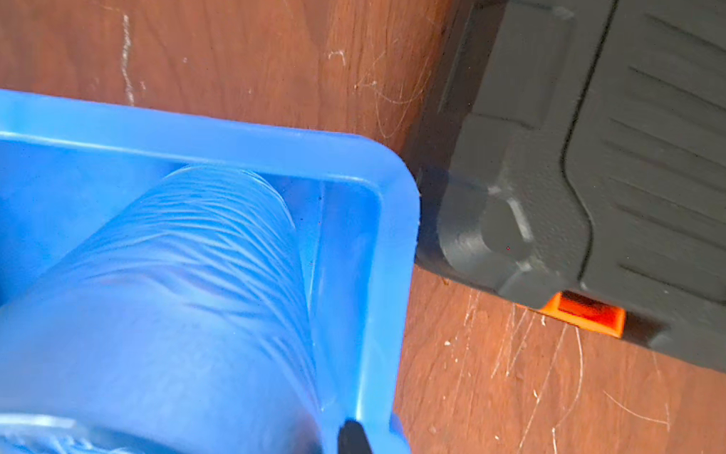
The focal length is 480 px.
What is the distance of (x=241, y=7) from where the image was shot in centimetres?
20.7

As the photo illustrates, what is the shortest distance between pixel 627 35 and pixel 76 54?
0.713ft

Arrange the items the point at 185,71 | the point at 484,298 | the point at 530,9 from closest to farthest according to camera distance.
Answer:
the point at 530,9 → the point at 185,71 → the point at 484,298

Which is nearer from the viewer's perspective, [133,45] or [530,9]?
[530,9]

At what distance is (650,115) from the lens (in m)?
0.17

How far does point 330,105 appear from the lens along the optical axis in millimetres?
222

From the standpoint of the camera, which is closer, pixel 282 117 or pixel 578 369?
pixel 282 117

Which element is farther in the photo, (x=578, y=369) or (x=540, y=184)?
(x=578, y=369)

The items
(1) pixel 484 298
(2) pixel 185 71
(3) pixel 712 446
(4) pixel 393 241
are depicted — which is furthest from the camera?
(3) pixel 712 446

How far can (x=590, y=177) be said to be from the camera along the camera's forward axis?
0.17 metres

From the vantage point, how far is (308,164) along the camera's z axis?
12.7 cm

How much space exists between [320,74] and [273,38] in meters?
0.03

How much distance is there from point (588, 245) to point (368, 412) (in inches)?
3.56

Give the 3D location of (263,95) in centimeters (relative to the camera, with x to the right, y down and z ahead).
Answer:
(-4.7, -5.8, 21.5)

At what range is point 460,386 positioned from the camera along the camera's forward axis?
260 mm

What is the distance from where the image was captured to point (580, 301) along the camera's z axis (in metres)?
0.19

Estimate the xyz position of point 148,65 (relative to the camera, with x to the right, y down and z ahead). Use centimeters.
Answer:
(-9.8, -6.9, 20.3)

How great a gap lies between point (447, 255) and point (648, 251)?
0.226 feet

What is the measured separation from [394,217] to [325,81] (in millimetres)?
108

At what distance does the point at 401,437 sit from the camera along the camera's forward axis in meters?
0.15

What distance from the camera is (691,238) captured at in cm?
17.7

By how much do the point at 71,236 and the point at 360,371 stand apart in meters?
0.15

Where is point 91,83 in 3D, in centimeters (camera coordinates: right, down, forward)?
(-12.2, -6.0, 20.0)
